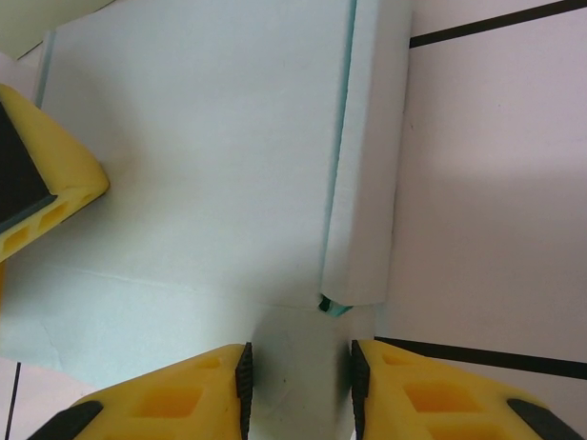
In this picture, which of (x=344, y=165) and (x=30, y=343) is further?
(x=30, y=343)

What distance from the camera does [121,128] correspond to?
0.13m

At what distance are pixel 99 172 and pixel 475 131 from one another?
120mm

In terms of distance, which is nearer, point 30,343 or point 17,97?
point 17,97

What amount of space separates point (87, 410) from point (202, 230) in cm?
5.4

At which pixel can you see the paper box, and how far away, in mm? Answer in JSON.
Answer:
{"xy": [199, 162], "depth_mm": 111}

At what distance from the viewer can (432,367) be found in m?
0.07

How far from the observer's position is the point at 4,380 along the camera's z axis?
0.21m

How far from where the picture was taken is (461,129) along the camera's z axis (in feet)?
0.38

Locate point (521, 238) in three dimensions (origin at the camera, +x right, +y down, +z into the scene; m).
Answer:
(0.063, 0.005, 0.103)

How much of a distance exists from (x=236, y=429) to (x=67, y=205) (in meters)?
0.08

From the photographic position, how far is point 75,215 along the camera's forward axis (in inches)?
5.24

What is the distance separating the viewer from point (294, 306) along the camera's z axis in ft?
0.29

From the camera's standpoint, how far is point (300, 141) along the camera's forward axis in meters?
0.10

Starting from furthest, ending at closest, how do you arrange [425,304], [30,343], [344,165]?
[30,343]
[425,304]
[344,165]

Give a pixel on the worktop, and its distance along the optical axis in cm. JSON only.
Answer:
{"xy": [494, 183], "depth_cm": 10.9}

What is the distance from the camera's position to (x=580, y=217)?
0.319ft

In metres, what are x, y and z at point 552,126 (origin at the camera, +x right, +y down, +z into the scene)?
(0.072, -0.026, 0.104)

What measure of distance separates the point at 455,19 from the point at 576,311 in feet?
0.31
